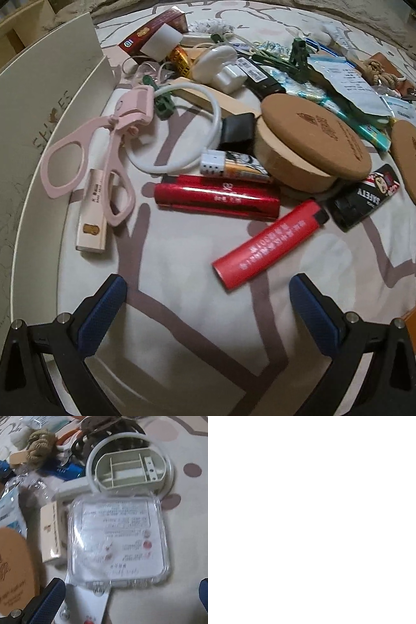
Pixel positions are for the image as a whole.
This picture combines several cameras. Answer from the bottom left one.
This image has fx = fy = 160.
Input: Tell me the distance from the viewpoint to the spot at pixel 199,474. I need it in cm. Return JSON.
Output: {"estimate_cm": 13.3}
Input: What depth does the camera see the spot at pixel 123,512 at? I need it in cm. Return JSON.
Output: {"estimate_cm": 12.5}
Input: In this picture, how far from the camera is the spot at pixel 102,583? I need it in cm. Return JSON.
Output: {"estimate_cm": 10.6}
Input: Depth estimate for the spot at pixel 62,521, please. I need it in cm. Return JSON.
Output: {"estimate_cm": 14.3}
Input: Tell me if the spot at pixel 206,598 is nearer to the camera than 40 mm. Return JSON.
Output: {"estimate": false}
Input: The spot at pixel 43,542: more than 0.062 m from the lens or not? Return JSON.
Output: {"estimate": true}
